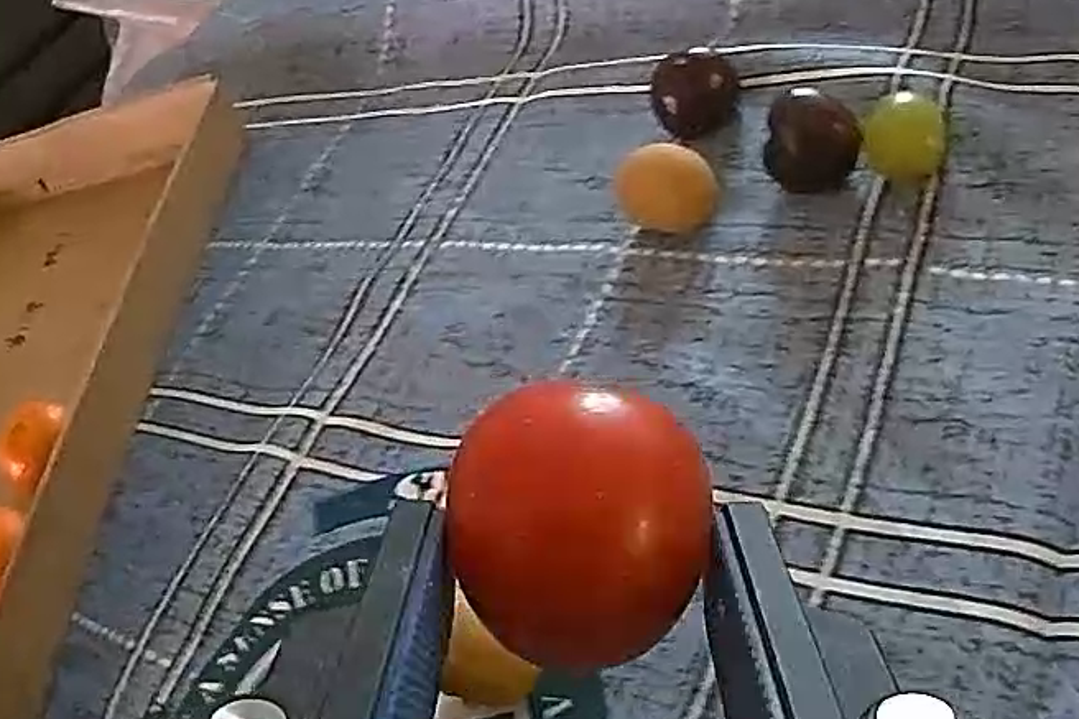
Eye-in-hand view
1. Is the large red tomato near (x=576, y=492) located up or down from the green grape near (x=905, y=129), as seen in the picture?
Down
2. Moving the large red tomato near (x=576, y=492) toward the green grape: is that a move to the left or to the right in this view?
Right
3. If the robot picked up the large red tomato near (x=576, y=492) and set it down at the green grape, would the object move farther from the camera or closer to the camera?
Farther
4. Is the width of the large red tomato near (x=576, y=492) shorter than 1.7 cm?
Nope
